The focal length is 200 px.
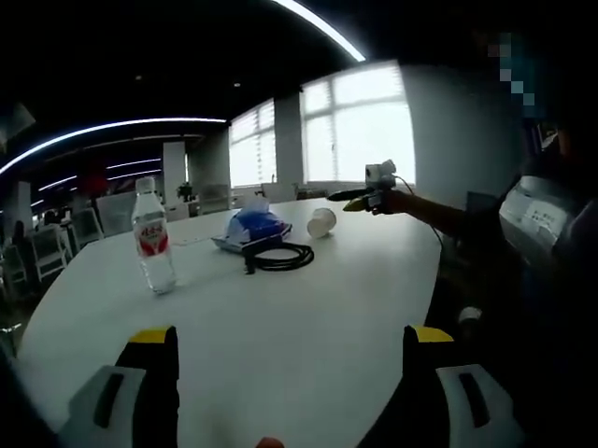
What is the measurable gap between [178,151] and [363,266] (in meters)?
6.509

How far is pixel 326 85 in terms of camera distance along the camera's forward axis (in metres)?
2.469

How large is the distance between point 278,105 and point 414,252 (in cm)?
391.7

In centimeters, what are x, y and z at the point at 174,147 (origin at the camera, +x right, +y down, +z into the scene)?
(-377.3, -270.8, 477.4)

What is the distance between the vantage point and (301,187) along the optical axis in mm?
3318

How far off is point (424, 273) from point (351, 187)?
249.5 centimetres

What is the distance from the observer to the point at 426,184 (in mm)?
1789

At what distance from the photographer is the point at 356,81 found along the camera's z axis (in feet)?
6.849

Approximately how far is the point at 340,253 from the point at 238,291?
0.225 metres

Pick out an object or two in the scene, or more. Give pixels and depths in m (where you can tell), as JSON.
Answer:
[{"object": "white paper cup", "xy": [321, 222], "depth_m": 0.514}, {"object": "coiled black cable", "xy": [280, 257]}, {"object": "blue tissue pack", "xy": [250, 227], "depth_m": 0.453}, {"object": "white table", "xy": [308, 318], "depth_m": 0.207}, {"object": "clear water bottle", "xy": [153, 238]}]

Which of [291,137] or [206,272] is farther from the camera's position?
[291,137]

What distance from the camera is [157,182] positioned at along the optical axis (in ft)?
15.132

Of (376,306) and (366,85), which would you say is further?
(366,85)

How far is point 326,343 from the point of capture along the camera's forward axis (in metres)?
0.167

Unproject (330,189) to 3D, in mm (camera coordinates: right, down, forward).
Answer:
(504, -685, 2923)

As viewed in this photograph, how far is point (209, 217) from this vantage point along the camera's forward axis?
94.0 centimetres

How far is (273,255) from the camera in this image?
0.408 meters

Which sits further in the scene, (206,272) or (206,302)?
(206,272)
